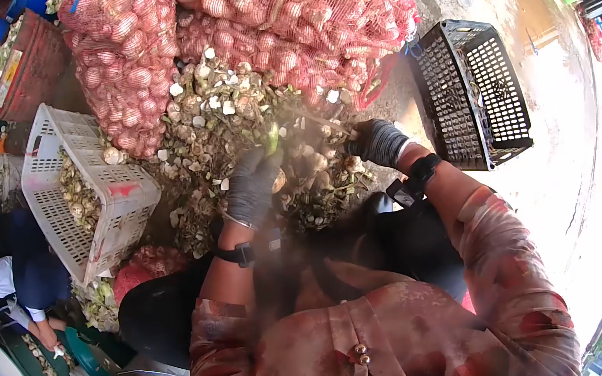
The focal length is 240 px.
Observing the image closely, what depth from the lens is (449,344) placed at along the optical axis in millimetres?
149

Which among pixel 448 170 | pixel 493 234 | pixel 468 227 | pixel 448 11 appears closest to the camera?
pixel 493 234

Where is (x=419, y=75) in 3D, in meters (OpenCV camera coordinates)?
(0.390, -0.365, 0.650)

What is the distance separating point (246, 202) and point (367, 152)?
212 mm

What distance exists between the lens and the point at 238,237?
12.91 inches

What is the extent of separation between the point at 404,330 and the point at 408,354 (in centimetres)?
3.1

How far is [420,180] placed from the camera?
32.3 cm

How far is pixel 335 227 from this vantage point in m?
0.683

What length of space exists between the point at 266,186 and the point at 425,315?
27.4 centimetres

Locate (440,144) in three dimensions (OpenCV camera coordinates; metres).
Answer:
(0.457, -0.138, 0.676)

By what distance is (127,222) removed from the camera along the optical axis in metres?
0.553

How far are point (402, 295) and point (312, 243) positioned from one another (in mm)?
431

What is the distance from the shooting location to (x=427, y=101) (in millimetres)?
663

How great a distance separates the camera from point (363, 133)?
0.391m

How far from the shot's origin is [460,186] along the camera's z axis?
0.287 m

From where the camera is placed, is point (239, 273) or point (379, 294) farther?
point (239, 273)

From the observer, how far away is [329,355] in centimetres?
18.4

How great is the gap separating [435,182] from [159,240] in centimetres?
79.5

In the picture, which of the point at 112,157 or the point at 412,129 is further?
the point at 412,129

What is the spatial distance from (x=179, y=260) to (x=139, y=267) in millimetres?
142

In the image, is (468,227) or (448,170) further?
(448,170)

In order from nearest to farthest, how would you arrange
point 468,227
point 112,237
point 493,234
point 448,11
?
point 493,234 < point 468,227 < point 112,237 < point 448,11

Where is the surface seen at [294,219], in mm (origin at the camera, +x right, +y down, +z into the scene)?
(-17, 87, 655)
